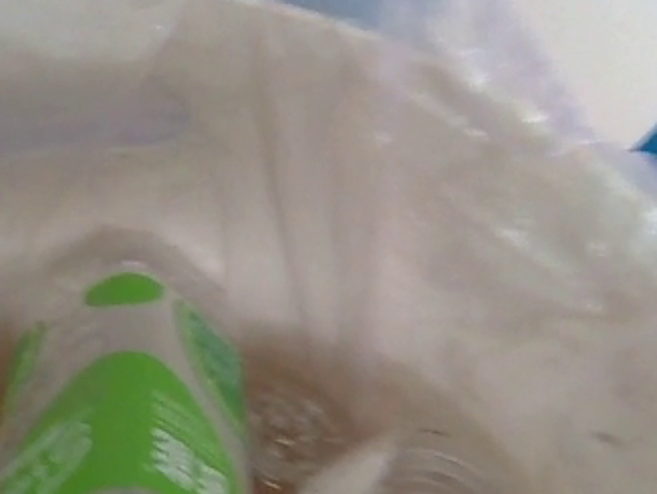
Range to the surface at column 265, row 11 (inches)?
I'd estimate 6.5 inches.
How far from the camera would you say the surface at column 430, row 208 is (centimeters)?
Around 19.8 centimeters.
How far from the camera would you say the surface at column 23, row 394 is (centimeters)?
Depth: 19.5 centimeters.
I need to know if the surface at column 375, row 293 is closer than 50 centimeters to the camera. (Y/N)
Y
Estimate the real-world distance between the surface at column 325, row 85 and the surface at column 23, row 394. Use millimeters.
I'd say 107 millimeters.
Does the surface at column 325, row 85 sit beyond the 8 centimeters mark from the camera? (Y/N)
Y
